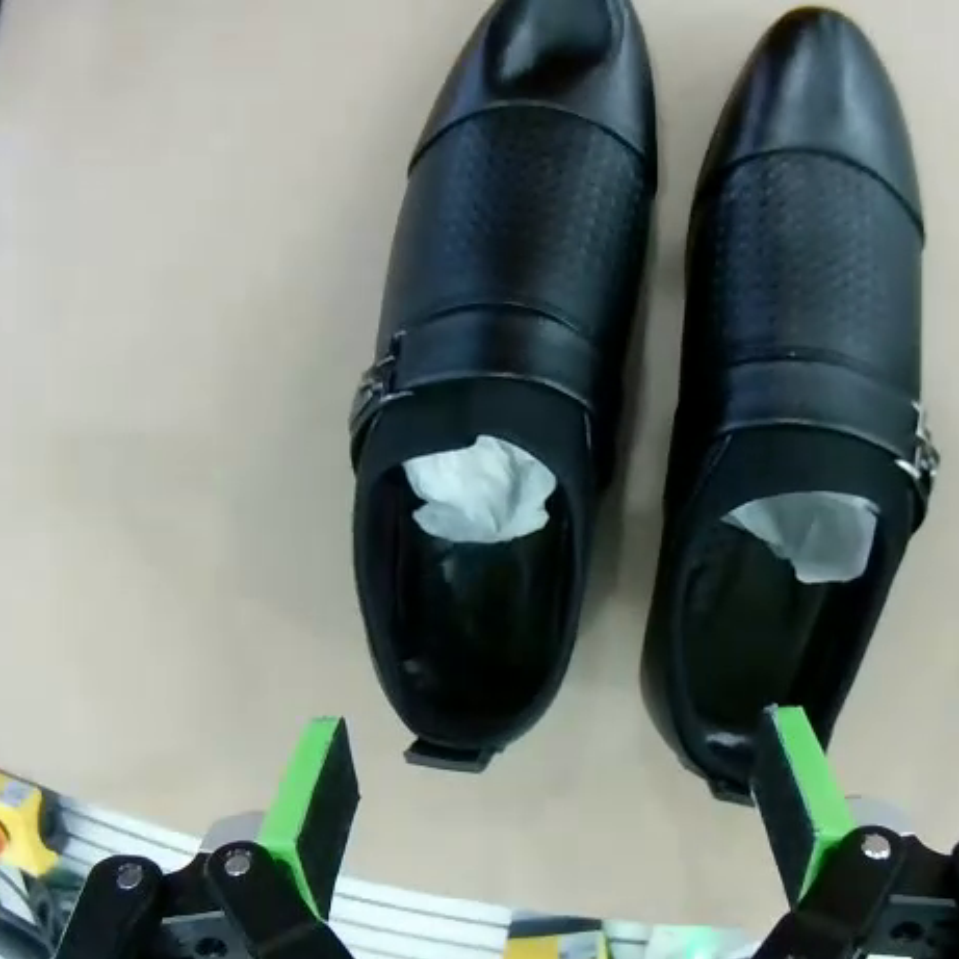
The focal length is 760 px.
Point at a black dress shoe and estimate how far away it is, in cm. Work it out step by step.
Location: (519, 248)
Edges: (378, 359), (618, 397)
Apparent size = sqrt((618 - 378)**2 + (397 - 359)**2) = 243 px
Real size ~ 7.2 cm
Depth = focal length * real size / apparent size = 760 * 7.2 / 243 = 22.5 cm
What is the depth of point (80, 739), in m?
0.346
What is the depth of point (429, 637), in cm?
23.4
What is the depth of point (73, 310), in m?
0.287
